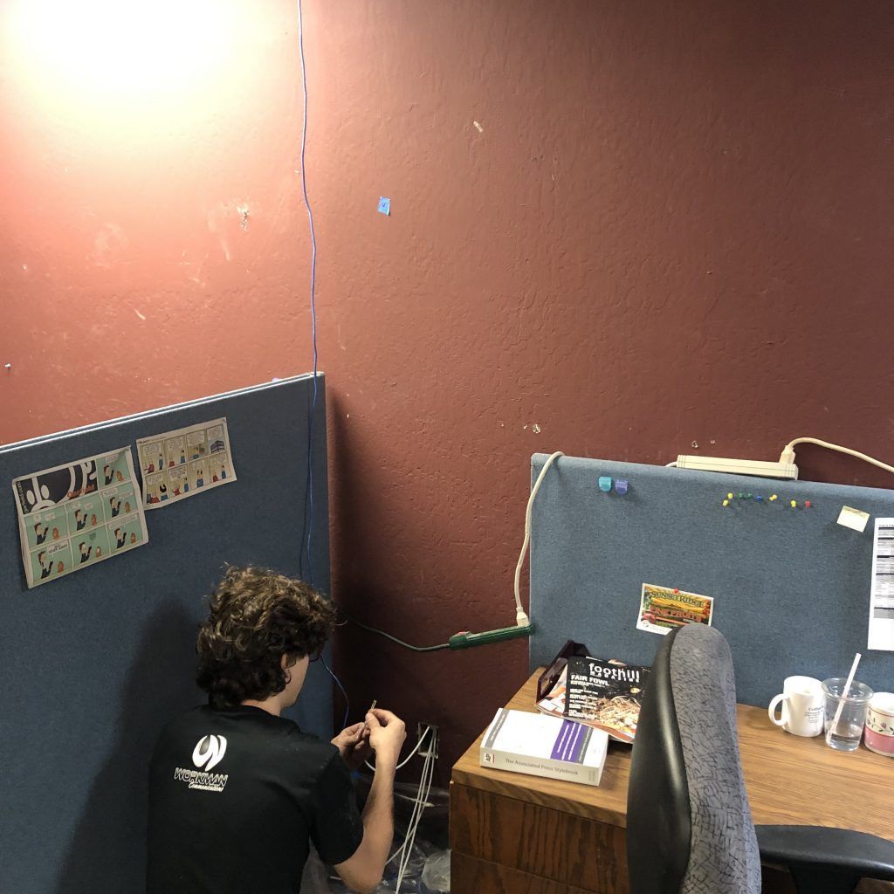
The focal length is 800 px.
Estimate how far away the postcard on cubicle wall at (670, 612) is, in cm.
157.5
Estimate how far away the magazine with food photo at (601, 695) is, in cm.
149.4
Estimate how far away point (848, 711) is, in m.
1.38
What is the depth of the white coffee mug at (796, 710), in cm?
139.2
